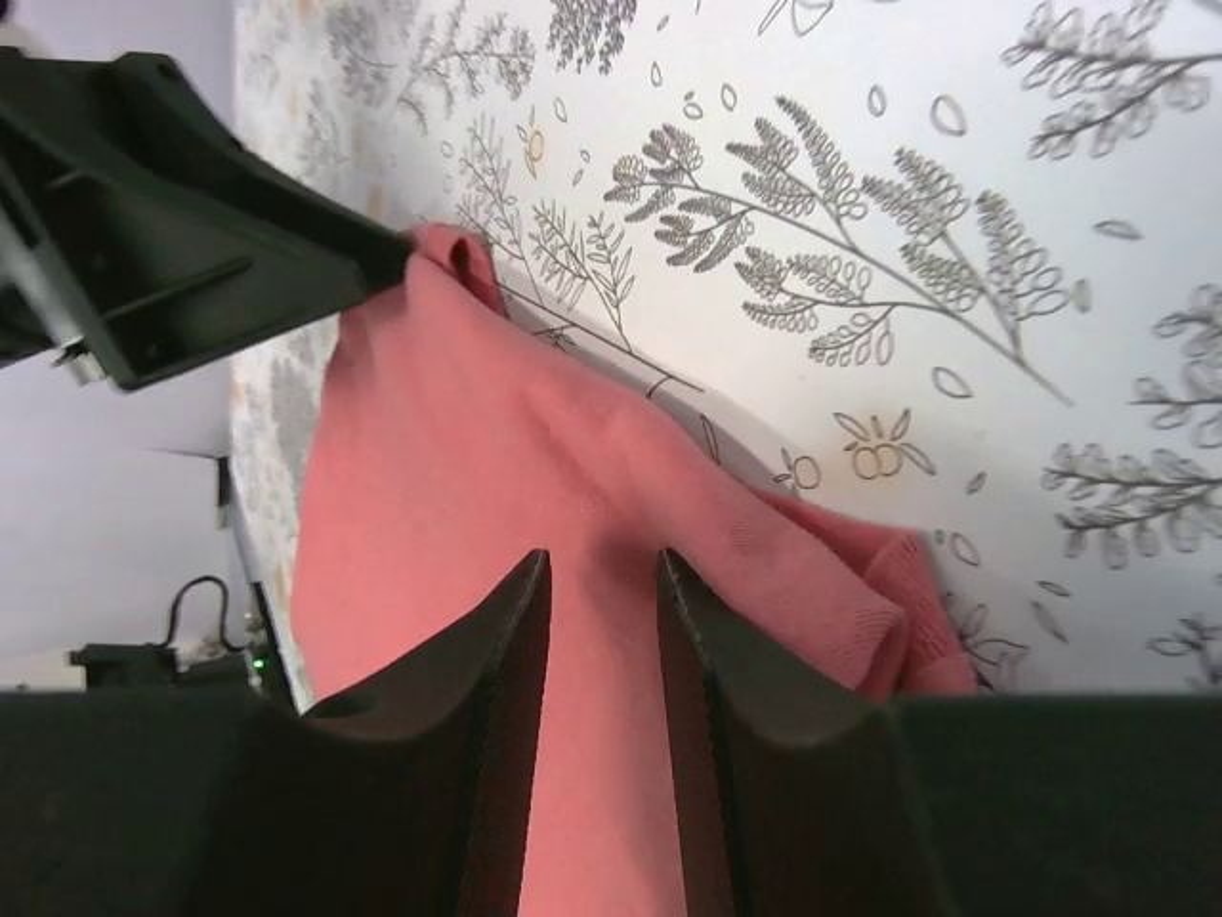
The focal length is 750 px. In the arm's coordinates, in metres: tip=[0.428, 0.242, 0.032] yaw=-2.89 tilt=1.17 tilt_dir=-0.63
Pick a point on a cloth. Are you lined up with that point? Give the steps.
Cloth: at (472, 447)
Where the gripper would land, going straight down: (651, 557)
Offset right in the picture ≈ -0.079 m
Offset up in the picture ≈ 0.019 m
Picture right, in the arm's axes = (cos(yaw), sin(yaw)) = (cos(-2.89), sin(-2.89)) = (-0.969, -0.249)
Picture up, in the arm's axes = (-sin(yaw), cos(yaw)) = (0.249, -0.969)
Move = offset right × picture right + offset up × picture up = -0.079 × (-0.969, -0.249) + 0.019 × (0.249, -0.969) = (0.081, 0.001) m
Goal = tip + move = (0.428, 0.242) + (0.081, 0.001) = (0.509, 0.243) m
Distance to move = √(0.081² + 0.001²) = 0.081 m
Lined up (within 0.02 m)? 0.081 ≥ 0.02, so no
